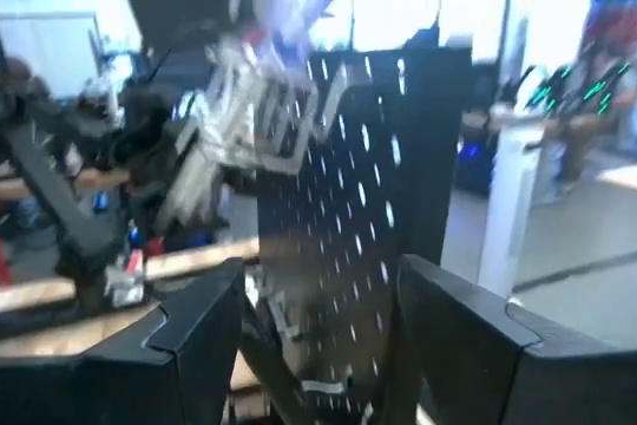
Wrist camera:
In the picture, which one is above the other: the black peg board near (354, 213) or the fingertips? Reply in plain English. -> In the picture, the black peg board near (354, 213) is above the fingertips.
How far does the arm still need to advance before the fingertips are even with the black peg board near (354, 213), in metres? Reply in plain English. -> The forward distance from the fingertips along the gripper's pointing direction to the black peg board near (354, 213) is 0.112 metres.
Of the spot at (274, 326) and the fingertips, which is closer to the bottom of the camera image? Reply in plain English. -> The spot at (274, 326) is nearer the bottom of the camera image than the fingertips.
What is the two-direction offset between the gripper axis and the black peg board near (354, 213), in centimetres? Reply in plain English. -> In the gripper frame, pointing the fingers straight at the black peg board near (354, 213) calls for a shift of 2.3 centimetres right and 2.5 centimetres down.
